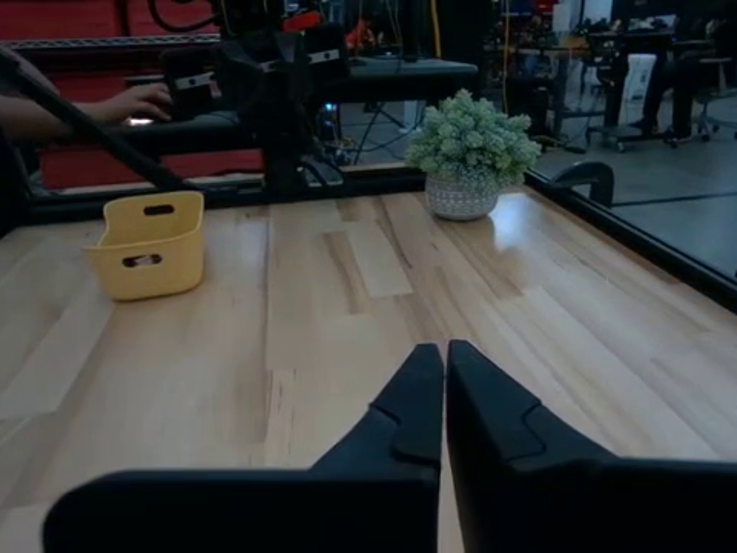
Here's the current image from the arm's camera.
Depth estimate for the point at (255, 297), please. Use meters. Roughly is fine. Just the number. 0.47
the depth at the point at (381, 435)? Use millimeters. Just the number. 66
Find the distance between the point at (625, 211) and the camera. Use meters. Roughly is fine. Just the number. 3.07
